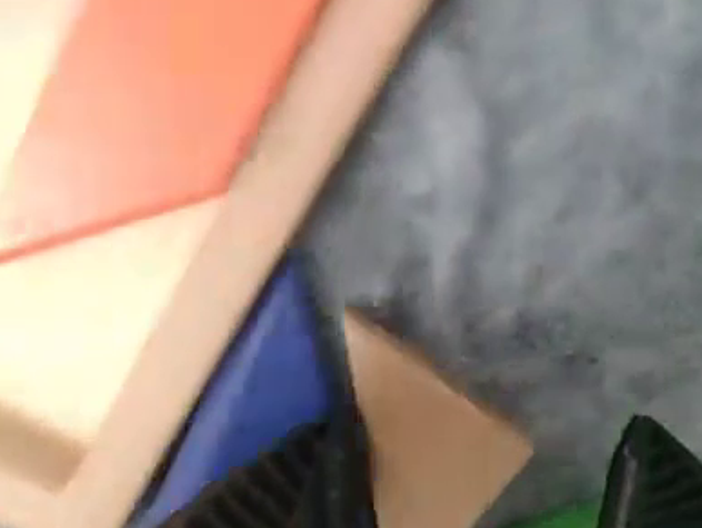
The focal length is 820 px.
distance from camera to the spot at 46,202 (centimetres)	10.9
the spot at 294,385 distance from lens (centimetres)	11.8
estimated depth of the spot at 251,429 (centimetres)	11.9
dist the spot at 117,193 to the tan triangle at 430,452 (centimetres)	5.6
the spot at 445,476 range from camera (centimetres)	11.7
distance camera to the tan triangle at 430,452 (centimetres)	11.7
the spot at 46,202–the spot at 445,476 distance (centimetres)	6.6
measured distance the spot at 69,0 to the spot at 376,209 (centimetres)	4.7
